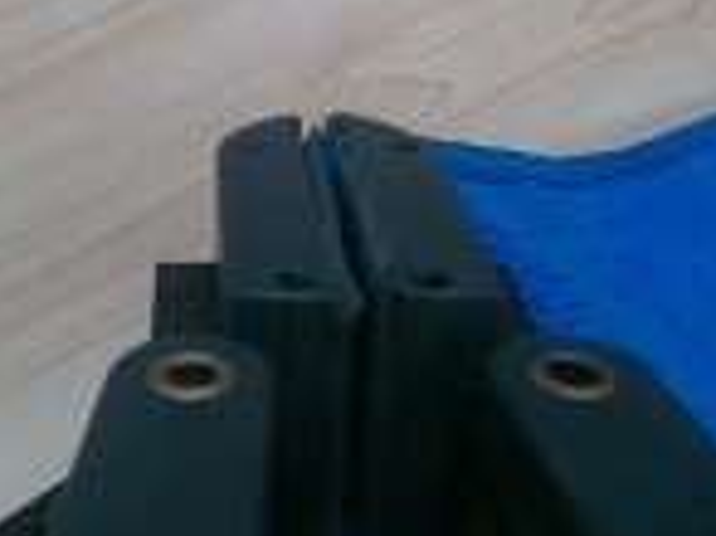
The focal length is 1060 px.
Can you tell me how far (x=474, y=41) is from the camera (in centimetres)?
24.5

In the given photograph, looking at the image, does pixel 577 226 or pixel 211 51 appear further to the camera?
pixel 211 51

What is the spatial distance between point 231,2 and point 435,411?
17.8 cm

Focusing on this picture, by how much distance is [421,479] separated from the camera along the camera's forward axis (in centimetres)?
8.4

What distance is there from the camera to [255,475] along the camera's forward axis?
0.212ft

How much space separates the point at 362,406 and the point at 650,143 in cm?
16.5

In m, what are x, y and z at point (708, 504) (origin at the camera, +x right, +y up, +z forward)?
(0.019, -0.013, 0.064)

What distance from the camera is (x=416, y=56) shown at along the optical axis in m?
0.242

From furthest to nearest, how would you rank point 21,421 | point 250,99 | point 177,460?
point 250,99, point 21,421, point 177,460

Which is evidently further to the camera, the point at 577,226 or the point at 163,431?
the point at 577,226

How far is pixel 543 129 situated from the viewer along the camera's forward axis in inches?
9.31

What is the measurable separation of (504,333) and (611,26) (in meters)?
0.184

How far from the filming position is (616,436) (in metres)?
0.070

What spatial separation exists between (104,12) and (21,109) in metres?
0.032

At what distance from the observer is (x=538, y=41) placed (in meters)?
0.247

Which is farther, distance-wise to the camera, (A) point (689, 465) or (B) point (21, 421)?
(B) point (21, 421)

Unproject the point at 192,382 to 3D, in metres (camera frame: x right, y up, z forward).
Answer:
(-0.012, -0.008, 0.075)

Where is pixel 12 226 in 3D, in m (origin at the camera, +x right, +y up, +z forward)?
(-0.071, 0.008, 0.211)

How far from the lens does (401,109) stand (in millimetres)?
234

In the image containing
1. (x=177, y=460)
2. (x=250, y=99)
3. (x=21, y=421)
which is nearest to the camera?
(x=177, y=460)

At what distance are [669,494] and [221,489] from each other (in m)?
0.025

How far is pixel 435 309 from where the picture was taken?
0.271ft

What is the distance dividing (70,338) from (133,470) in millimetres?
145
